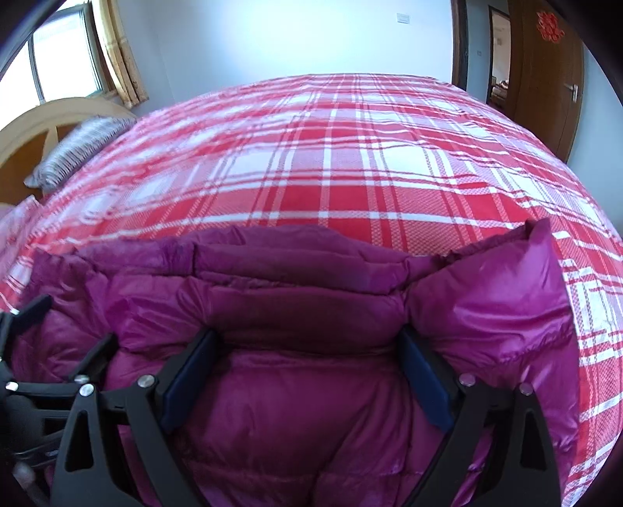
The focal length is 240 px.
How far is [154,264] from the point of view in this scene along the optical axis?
12.4 centimetres

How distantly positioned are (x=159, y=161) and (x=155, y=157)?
0.042 metres

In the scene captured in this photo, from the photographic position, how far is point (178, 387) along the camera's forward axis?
0.220ft

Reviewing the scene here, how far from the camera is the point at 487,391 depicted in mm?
53

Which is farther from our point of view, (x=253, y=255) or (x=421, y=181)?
(x=421, y=181)

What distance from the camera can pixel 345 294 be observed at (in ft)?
0.337

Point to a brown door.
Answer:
[545, 78]

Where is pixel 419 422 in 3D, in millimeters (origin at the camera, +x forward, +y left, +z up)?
(74, -48, -64)

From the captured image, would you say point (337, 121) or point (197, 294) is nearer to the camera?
point (197, 294)

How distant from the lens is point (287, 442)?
7.6 cm

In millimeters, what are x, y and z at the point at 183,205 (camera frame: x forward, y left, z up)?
(219, 124, 63)

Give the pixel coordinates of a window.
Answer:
(58, 66)

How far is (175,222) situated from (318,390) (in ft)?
0.639

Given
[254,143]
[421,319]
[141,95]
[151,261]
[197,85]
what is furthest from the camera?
[197,85]

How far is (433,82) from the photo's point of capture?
58.2 centimetres

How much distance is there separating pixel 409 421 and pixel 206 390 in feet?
0.292

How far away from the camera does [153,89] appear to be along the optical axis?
1302mm

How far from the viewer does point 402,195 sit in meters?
0.184

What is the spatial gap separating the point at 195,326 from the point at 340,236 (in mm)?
88
